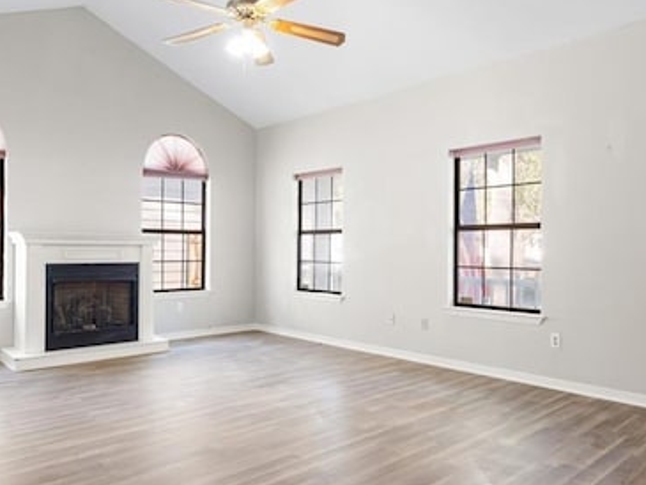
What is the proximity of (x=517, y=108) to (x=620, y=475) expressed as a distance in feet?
10.3

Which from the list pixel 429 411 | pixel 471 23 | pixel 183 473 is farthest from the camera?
pixel 471 23

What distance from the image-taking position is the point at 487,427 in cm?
354

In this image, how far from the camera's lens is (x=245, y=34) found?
3312mm

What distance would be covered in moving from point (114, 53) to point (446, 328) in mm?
4755

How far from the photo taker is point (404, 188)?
5783 mm

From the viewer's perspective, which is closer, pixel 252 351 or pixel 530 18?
pixel 530 18

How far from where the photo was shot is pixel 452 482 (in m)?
2.70

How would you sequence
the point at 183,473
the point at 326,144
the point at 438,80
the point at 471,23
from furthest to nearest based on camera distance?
the point at 326,144 → the point at 438,80 → the point at 471,23 → the point at 183,473

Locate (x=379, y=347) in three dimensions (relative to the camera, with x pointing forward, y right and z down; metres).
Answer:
(6.00, 0.62, 1.15)

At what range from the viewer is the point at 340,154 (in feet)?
21.4

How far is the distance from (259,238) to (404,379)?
3.49 metres

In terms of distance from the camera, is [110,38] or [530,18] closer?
[530,18]

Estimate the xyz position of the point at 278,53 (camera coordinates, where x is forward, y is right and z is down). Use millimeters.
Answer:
(5909, -465, -1984)

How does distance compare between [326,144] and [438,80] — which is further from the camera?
[326,144]

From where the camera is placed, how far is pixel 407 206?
575cm

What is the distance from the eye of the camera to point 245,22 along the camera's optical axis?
323 cm

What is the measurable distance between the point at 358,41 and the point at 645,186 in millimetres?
2794

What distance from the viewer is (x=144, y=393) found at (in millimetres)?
4336

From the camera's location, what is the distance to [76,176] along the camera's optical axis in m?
6.08

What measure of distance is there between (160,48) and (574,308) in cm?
518

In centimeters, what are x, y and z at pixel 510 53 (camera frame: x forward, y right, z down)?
(484, 162, -162)

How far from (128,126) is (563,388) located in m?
5.31
